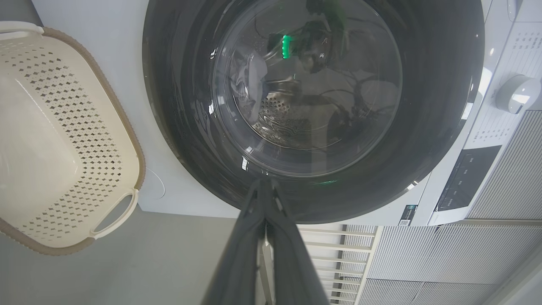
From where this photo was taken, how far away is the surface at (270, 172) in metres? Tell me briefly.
The surface at (270, 172) appears at a camera distance of 0.383 m.

